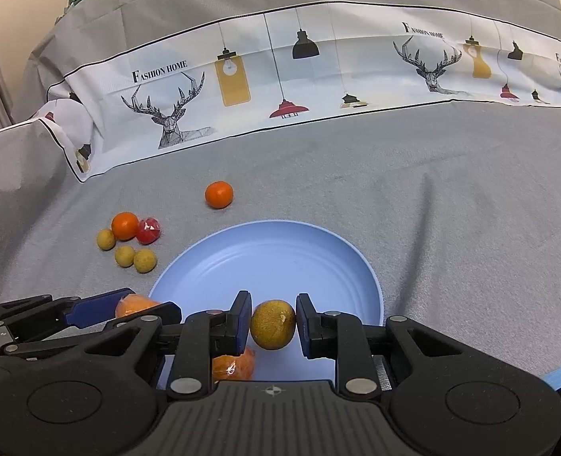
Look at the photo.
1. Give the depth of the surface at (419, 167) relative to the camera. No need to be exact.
38cm.
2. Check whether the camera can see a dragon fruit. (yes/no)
No.
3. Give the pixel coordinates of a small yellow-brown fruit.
(273, 324)
